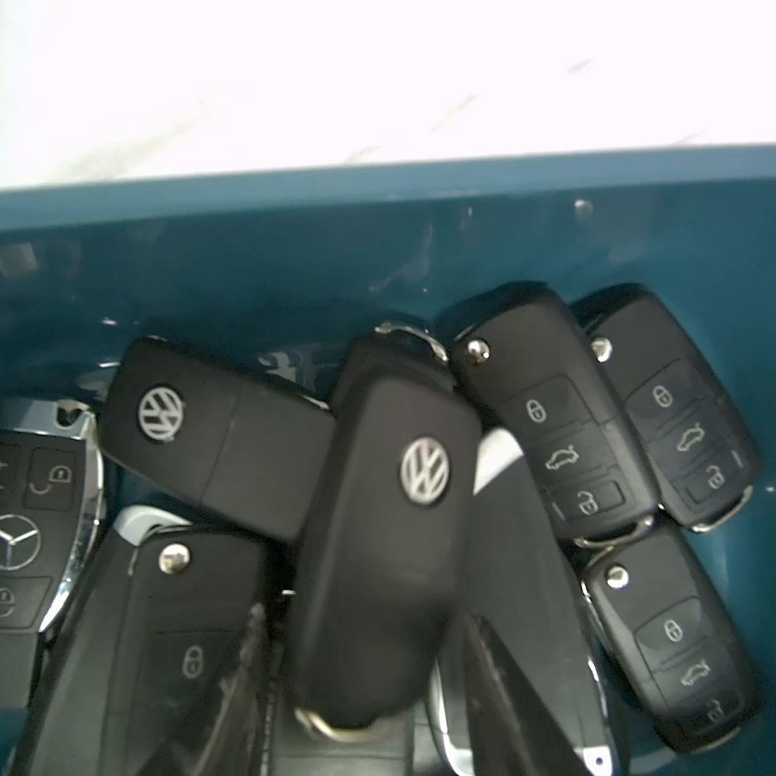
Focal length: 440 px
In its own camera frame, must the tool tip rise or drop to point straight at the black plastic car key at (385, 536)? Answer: up
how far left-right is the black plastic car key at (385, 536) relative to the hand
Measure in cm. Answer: right 0.7
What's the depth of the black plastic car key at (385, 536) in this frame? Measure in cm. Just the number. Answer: 8.3
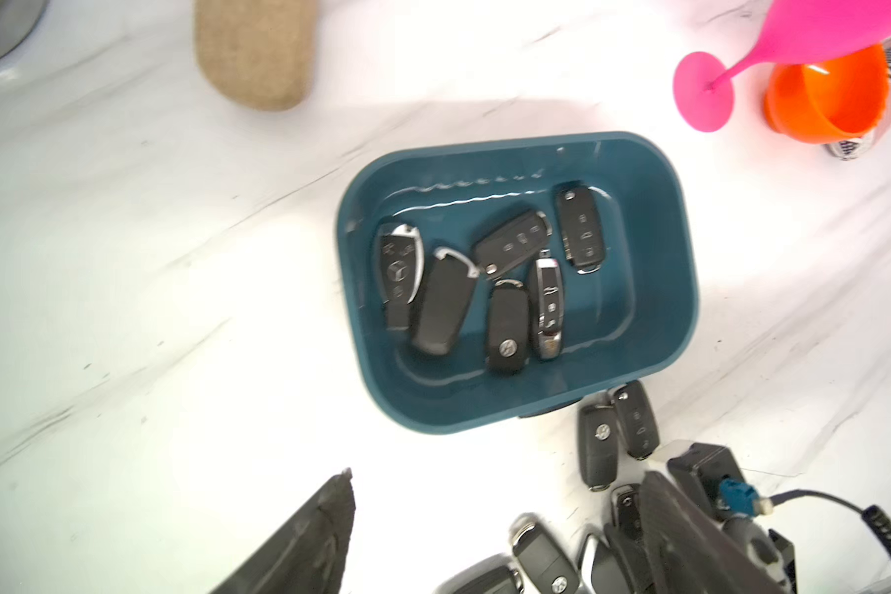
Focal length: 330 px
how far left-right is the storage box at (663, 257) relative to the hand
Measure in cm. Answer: right 14.4
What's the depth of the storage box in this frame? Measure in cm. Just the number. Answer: 26.6
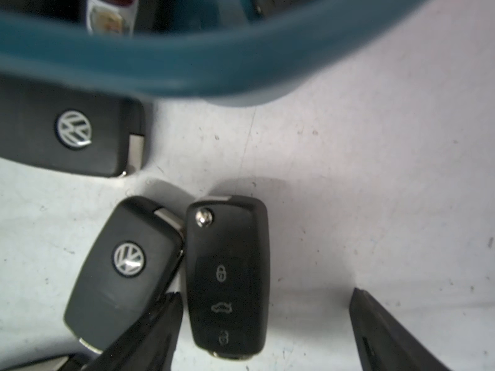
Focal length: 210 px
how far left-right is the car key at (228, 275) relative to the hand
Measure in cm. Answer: left 1.5
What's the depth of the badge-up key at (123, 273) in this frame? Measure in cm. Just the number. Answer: 8.3
